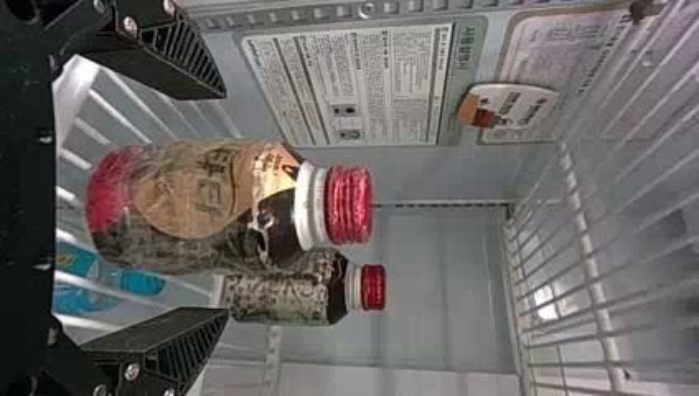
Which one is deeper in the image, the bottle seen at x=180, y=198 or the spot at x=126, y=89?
The spot at x=126, y=89

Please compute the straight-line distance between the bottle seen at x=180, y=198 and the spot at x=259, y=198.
3cm

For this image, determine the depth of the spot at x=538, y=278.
35cm

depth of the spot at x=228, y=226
15cm

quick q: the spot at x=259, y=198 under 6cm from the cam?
No

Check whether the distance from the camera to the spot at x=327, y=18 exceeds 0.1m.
Yes

